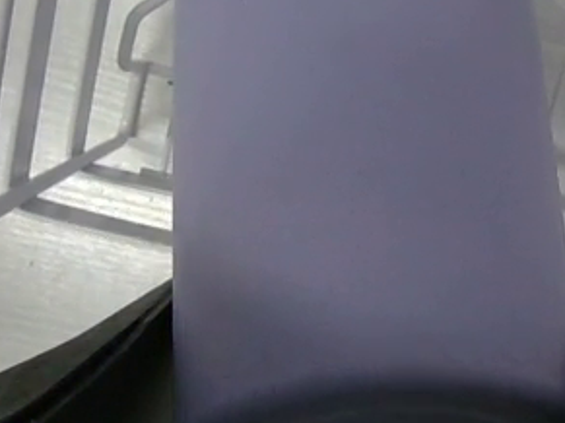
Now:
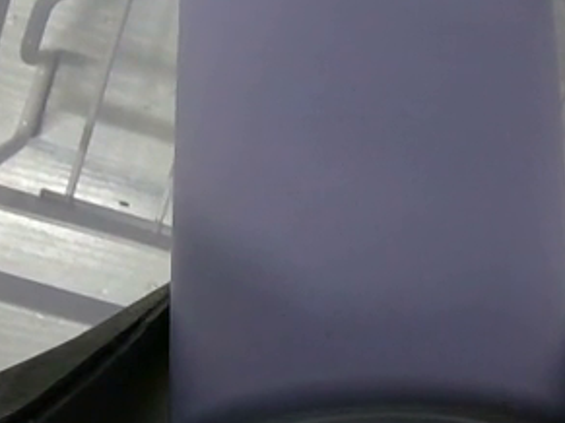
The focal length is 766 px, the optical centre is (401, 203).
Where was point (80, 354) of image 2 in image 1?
on the gripper
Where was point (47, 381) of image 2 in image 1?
on the gripper
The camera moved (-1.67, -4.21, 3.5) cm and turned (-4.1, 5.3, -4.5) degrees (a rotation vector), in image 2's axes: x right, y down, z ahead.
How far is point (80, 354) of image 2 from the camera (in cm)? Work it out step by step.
In image 1: it moves with the camera, so can't triangulate
Estimated depth ≈ 10.4 cm
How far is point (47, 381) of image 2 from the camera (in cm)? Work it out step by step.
In image 1: it moves with the camera, so can't triangulate
Estimated depth ≈ 9.4 cm
